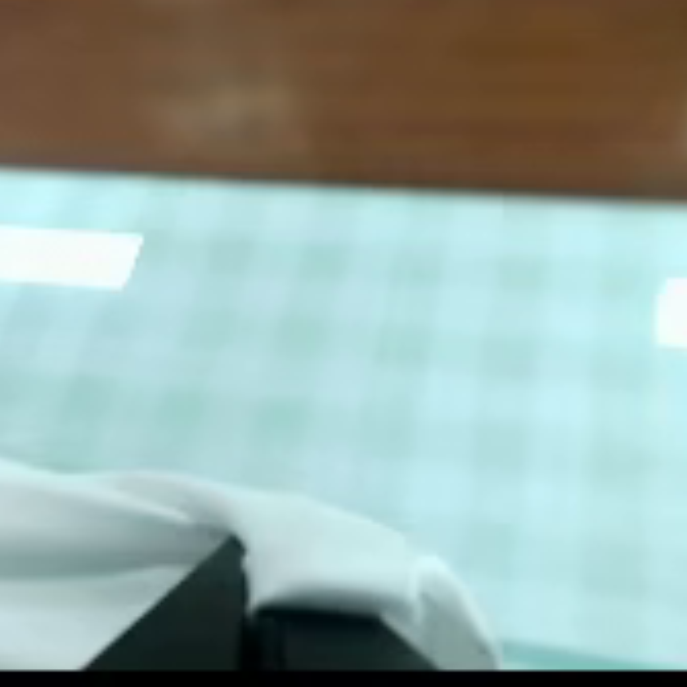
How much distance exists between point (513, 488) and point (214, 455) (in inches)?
8.30

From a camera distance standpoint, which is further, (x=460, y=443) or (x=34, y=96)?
(x=34, y=96)

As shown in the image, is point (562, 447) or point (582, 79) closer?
point (562, 447)

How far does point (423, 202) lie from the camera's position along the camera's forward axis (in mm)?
792

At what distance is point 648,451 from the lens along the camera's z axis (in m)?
0.65

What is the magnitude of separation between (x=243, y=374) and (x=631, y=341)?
284 mm

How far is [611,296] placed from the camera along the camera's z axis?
2.371ft

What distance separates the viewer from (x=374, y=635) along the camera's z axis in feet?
0.47

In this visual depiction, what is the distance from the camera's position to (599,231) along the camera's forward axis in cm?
75.7

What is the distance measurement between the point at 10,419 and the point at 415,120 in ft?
1.50

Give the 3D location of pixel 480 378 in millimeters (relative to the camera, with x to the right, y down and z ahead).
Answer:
(99, 26, 696)

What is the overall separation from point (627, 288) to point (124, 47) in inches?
22.82

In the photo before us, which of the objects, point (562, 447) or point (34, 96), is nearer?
point (562, 447)

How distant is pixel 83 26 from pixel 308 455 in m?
0.60

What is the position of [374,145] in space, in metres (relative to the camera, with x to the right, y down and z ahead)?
(0.027, -0.183, 0.878)

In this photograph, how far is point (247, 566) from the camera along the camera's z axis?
0.560 ft

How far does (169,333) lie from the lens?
0.74 meters

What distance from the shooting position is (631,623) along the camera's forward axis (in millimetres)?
588

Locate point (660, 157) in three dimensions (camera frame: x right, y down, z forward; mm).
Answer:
(266, -157, 833)

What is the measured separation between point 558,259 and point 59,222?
16.65 inches

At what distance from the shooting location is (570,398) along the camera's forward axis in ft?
2.23
